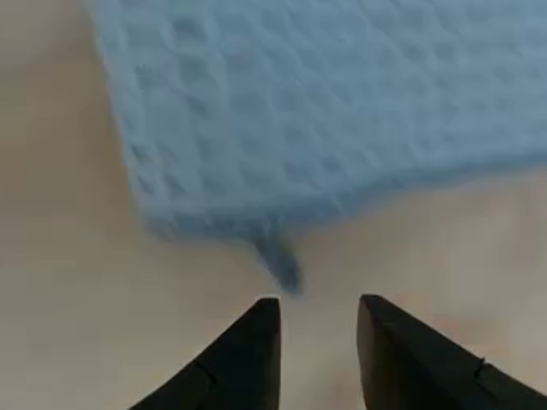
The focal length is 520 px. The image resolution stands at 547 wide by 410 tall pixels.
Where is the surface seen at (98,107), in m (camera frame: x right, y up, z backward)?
(-0.037, 0.020, -0.108)

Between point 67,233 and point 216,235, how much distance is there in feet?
0.11

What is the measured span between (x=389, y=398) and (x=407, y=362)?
0.034ft

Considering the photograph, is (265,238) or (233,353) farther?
(265,238)

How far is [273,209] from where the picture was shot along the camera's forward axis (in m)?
0.12

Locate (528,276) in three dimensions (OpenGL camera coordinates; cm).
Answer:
(7.4, -2.1, -15.0)

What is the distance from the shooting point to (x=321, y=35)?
0.11 metres

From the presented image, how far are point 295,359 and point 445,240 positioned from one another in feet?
0.17

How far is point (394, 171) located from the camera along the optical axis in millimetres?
125

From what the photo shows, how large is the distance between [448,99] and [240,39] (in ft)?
0.17

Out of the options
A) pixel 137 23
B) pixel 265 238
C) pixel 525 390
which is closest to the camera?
pixel 525 390

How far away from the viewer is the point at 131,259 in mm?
123

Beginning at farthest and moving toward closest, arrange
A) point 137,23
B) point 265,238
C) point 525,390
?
point 265,238 > point 137,23 > point 525,390

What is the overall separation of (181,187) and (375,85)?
0.05 m

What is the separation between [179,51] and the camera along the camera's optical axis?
10.4 centimetres

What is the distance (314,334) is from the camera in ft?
0.47

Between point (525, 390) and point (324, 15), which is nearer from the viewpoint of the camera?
point (525, 390)

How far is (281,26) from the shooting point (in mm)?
106

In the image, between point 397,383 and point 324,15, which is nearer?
point 397,383

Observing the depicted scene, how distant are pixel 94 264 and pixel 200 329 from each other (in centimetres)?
3.3

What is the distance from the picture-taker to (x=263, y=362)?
78 millimetres

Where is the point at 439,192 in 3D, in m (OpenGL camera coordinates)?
(0.042, 0.003, -0.133)

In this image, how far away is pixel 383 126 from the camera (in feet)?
0.39
